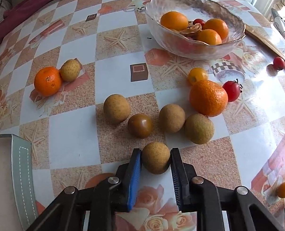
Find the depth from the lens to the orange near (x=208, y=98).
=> 11.4 centimeters
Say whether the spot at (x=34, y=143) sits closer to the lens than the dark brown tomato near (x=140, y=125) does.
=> no
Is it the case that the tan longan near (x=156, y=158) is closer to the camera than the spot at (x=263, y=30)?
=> yes
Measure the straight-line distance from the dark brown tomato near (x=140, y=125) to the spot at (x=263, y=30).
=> 31.4 centimeters
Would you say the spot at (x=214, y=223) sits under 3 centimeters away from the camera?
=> no
